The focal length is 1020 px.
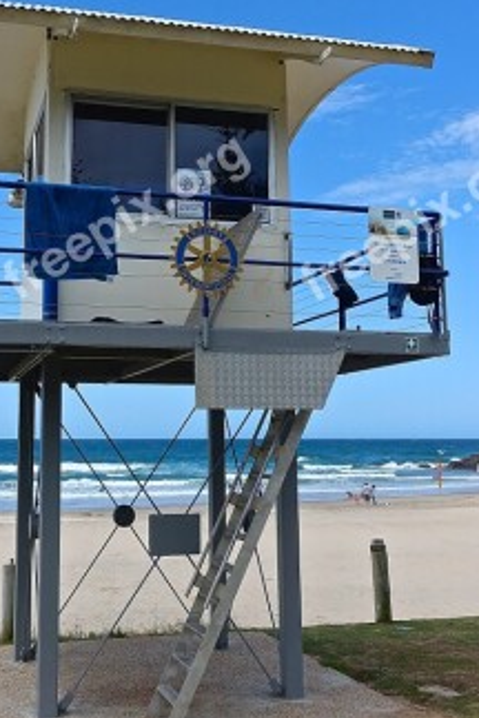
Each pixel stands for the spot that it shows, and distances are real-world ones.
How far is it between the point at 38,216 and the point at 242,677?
5.71m

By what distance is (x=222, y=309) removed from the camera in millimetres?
9592

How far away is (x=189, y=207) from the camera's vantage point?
9756 mm

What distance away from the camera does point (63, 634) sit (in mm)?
15653

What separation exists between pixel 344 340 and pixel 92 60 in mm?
3629

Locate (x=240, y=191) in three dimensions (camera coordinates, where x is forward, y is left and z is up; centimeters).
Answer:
(1011, -1, 167)

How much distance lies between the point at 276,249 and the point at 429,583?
14.9 m

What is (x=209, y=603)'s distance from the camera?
925 cm

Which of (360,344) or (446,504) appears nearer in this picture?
(360,344)

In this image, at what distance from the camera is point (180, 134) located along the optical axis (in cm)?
1000

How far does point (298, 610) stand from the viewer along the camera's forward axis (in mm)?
10211

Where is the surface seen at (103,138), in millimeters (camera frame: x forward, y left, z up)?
(9783, 1328, 2153)

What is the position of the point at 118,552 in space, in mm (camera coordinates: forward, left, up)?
(28273, 3330, -5294)

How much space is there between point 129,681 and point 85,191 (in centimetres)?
552

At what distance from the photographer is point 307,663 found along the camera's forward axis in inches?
468

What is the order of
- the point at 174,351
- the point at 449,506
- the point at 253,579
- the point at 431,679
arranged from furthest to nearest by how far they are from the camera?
the point at 449,506, the point at 253,579, the point at 431,679, the point at 174,351

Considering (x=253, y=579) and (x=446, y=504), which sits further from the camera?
(x=446, y=504)

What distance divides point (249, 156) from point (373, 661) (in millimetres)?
5966

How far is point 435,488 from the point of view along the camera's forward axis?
2446 inches

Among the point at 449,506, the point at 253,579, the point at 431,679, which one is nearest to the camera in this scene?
the point at 431,679

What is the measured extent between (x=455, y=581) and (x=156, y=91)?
16414mm

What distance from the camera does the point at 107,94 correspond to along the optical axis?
9756mm
